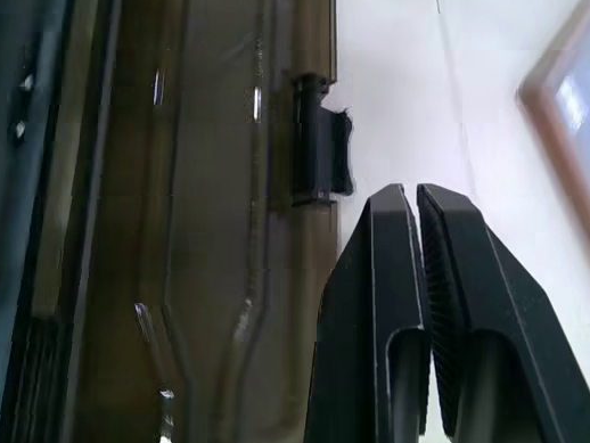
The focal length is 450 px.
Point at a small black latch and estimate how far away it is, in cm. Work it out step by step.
Location: (321, 172)
Edges: (322, 76), (322, 203)
Apparent span = 203 - 76 = 127 px
Physical span: about 5.3 cm
Distance = focal length * physical span / apparent span = 450 * 5.3 / 127 = 18.8 cm
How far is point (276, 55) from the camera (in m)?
0.18
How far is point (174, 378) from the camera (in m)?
0.12
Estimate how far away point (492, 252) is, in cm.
7.0
